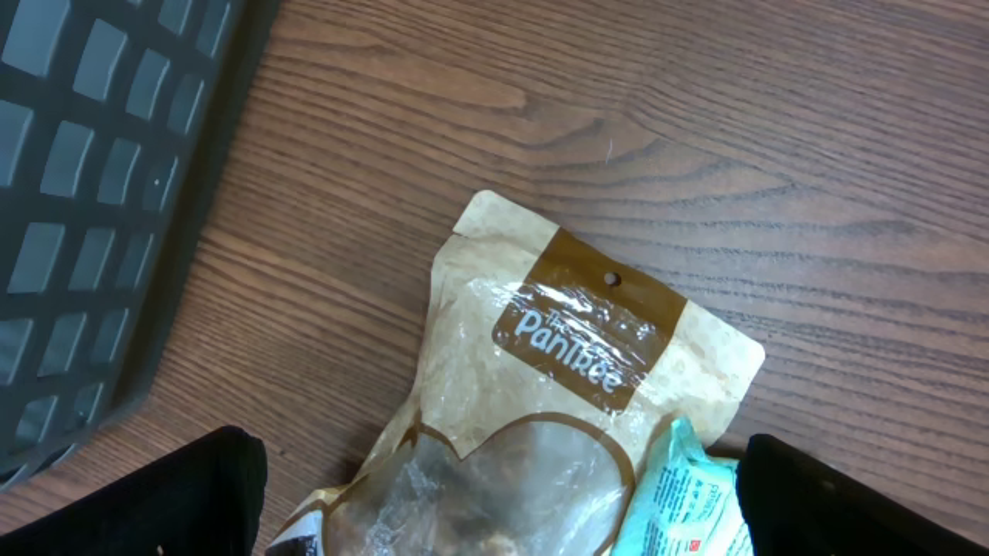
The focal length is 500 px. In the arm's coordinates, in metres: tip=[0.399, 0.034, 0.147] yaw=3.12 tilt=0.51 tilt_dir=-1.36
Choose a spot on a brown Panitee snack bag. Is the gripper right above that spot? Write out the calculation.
Brown Panitee snack bag: pixel (572, 355)
Spot straight below the gripper: (531, 367)
Error right in the picture ≈ 0.018 m
Error up in the picture ≈ 0.005 m
Picture right, in the arm's axes = (cos(yaw), sin(yaw)) = (cos(3.12), sin(3.12)) = (-1.000, 0.022)
Picture up, in the arm's axes = (-sin(yaw), cos(yaw)) = (-0.022, -1.000)
Move = error right × picture right + error up × picture up = 0.018 × (-1.000, 0.022) + 0.005 × (-0.022, -1.000) = (-0.018, -0.005) m
New position = tip + move = (0.399, 0.034) + (-0.018, -0.005) = (0.381, 0.029) m
Length of the move = √((-0.018)² + (-0.005)²) = 0.019 m
Lined up (within 0.02 m)? 0.019 < 0.02, so yes
